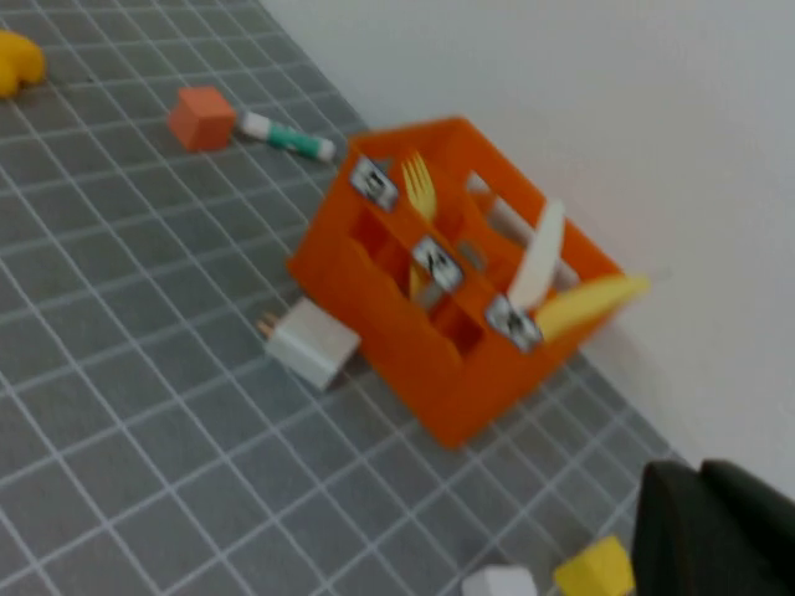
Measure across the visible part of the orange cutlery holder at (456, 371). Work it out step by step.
True size: about 19.5 cm
Edges: (348, 156), (543, 378)
Apparent size = sqrt((543 - 348)^2 + (378 - 156)^2) = 295 px
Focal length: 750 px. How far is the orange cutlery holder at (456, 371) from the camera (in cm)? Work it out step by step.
Depth = focal length * true size / apparent size = 750 * 19.5 / 295 = 49.6 cm
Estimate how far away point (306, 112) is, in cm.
67.3
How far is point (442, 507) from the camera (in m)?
0.481
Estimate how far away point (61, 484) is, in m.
0.378
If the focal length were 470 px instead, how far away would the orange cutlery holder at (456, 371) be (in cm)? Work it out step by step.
Depth = focal length * true size / apparent size = 470 * 19.5 / 295 = 31.1 cm
